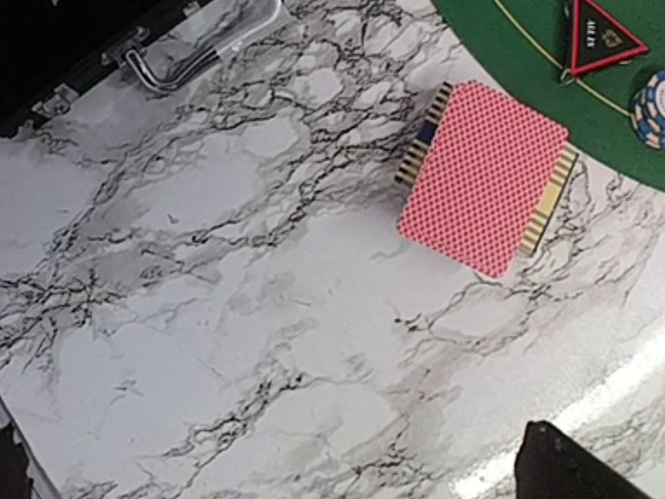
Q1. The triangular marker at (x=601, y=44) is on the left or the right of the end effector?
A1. right

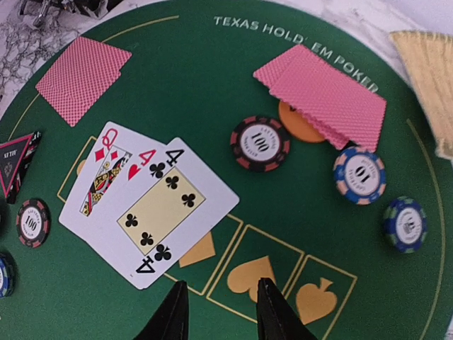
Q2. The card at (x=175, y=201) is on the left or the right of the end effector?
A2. left

